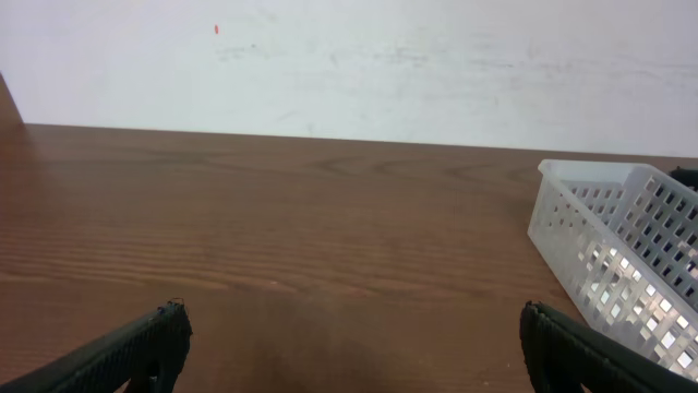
[request] Estimate how far from the lens the surface at (608, 218) is.
[reply] 40.6 centimetres
[request] what is distance of the pale wall seen at (349, 66) to the camera
[reply] 53.3 centimetres
[request] Range to the surface at (327, 277)?
[reply] 33.8 centimetres
[request] What's the 3D distance the surface at (104, 27) to the surface at (31, 128)?
[reply] 23.0 centimetres
[request] In three-dimensional space, how far apart are the surface at (392, 90) and the pale wall seen at (349, 66)?
[reply] 7.6 centimetres
[request] How far into the scene is the surface at (316, 123), counting from the camera?
[reply] 58.4 centimetres
